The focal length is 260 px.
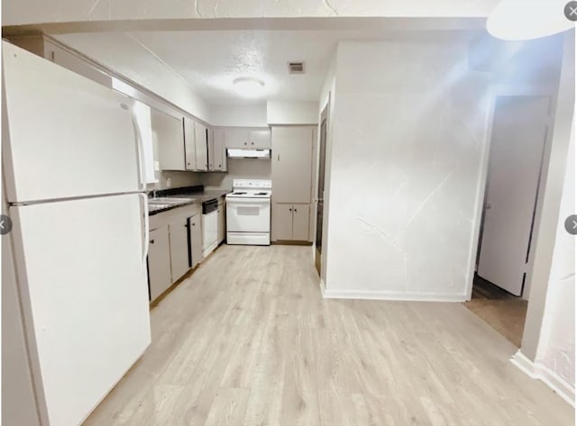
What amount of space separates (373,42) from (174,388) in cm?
304

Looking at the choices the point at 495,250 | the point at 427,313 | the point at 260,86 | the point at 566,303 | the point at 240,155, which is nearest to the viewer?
the point at 566,303

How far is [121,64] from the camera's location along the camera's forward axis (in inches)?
91.6

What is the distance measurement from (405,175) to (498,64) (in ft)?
3.89

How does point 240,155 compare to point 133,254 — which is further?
point 240,155

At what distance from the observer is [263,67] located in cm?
302

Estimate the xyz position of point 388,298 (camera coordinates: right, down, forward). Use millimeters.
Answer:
(1027, 883, 2658)

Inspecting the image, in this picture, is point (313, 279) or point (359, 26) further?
point (313, 279)

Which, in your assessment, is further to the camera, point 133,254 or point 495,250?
point 495,250

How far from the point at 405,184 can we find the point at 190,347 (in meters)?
2.30

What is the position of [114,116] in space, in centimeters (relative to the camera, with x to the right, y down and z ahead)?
(-93, -52, 138)

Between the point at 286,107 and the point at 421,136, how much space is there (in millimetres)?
2545

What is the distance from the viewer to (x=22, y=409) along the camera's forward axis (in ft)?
3.45

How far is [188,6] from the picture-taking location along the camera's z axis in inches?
59.5

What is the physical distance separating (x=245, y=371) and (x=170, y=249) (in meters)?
1.53

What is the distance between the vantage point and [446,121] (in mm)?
2389

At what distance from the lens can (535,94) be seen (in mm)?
2469

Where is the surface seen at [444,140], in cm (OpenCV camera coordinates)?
(146, -68, 241)

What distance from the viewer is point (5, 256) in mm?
958

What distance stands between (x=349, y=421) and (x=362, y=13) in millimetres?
2215

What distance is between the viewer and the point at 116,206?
143cm

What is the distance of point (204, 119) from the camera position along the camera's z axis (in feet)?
14.4

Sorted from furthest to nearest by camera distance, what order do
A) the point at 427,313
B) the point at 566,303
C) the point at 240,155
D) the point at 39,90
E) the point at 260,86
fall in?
the point at 240,155, the point at 260,86, the point at 427,313, the point at 566,303, the point at 39,90
